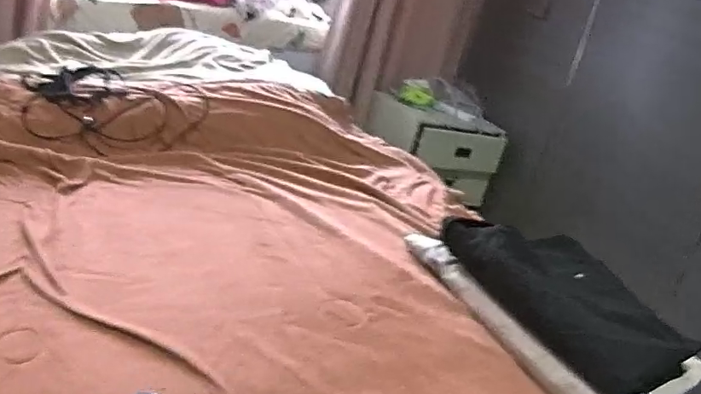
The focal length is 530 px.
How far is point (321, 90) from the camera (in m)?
1.412
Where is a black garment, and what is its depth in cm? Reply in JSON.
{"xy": [566, 299], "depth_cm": 64.2}
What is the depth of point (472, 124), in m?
2.037
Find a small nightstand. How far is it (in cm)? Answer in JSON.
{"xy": [458, 149], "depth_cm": 199.7}
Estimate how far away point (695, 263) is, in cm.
142.2
